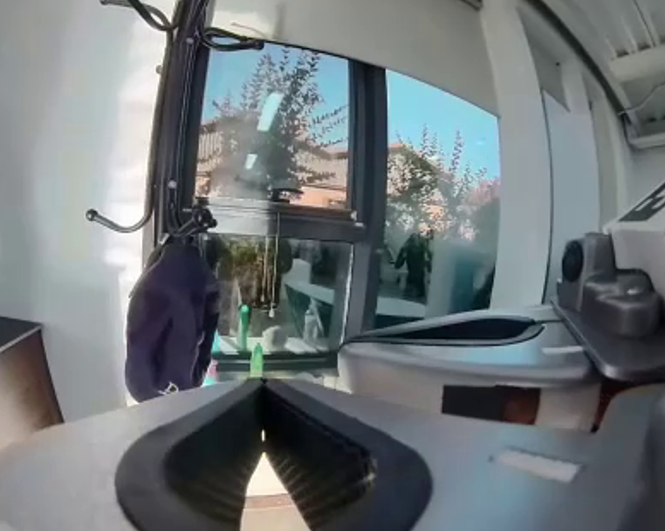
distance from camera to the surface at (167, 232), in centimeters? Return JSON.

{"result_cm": 31.2}

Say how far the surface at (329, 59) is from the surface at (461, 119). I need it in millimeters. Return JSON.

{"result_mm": 715}

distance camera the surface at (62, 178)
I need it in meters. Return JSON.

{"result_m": 0.379}

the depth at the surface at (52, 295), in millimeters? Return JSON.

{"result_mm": 397}

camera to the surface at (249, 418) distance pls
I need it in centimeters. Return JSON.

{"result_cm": 8.9}

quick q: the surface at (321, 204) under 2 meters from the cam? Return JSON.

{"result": true}

